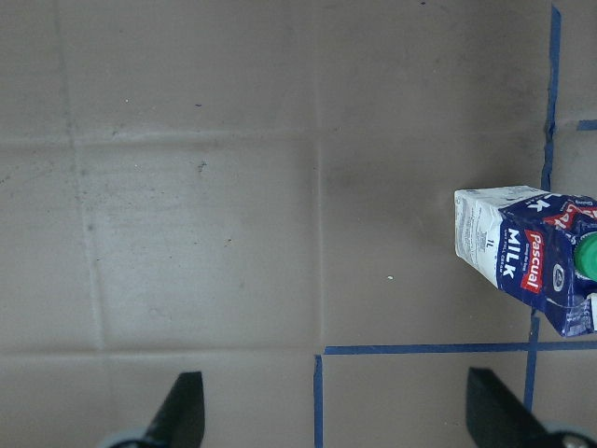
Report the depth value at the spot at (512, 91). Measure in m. 0.427m
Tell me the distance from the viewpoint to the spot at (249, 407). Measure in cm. 49.6cm
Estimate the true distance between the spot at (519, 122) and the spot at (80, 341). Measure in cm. 52.6cm
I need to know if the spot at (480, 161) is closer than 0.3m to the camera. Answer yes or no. no
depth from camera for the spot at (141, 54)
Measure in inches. 16.8in
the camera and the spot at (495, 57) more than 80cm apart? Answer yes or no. no
